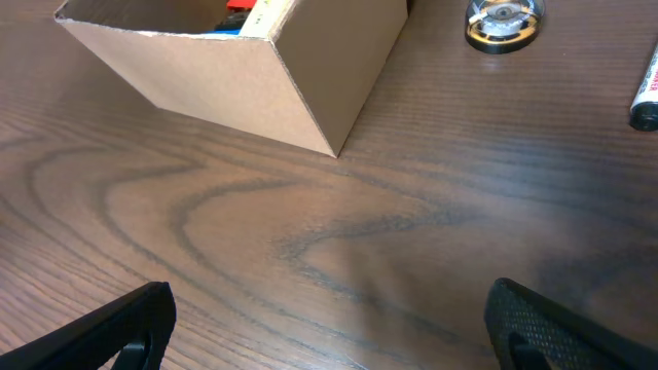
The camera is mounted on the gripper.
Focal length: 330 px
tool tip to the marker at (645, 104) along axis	96 mm
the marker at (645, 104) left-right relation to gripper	right
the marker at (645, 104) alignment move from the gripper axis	right by 158 mm, up by 39 mm
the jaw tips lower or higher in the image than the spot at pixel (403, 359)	higher
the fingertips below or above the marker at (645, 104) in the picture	below
